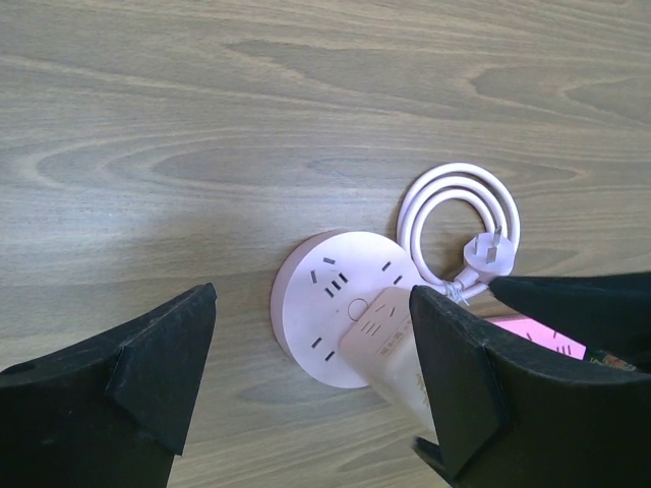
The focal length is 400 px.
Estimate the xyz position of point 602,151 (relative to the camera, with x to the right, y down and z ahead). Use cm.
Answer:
(26.1, -9.3, 37.5)

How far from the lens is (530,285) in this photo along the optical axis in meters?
0.18

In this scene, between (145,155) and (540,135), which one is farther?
(540,135)

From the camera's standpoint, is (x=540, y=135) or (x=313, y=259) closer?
(x=313, y=259)

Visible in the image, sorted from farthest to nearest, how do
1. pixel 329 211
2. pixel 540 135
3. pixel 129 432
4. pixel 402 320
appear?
pixel 540 135 > pixel 329 211 > pixel 402 320 > pixel 129 432

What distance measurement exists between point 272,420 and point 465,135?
0.26 m

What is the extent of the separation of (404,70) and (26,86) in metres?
0.23

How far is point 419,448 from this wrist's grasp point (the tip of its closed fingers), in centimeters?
7.6

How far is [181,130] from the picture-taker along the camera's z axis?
236 millimetres

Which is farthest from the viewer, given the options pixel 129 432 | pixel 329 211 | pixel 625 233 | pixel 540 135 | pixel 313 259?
pixel 625 233

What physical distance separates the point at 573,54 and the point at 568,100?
0.139 feet

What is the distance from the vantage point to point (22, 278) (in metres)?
0.21

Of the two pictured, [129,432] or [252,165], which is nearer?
[129,432]

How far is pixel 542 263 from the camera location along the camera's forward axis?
35.0cm

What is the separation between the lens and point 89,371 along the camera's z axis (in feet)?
0.25

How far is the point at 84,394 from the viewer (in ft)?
0.24

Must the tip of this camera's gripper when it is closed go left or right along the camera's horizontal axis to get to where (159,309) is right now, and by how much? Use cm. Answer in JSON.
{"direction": "left", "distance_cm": 4.5}

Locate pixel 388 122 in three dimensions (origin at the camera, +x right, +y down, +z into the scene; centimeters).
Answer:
(4.3, -9.2, 28.8)

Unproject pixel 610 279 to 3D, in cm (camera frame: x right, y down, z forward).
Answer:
(11.7, 1.2, 16.3)

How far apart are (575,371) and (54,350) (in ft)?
0.80

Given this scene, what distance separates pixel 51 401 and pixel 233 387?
0.648ft

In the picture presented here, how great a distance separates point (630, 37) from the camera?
0.38m

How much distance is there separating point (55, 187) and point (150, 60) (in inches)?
3.51

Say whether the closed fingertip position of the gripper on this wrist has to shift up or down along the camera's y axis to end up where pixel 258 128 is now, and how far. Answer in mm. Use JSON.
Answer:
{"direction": "up", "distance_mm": 93}

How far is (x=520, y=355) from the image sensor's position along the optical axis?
0.267ft

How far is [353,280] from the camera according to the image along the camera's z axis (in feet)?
0.82

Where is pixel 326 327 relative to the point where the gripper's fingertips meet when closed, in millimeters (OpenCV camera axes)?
(4, 31, 92)
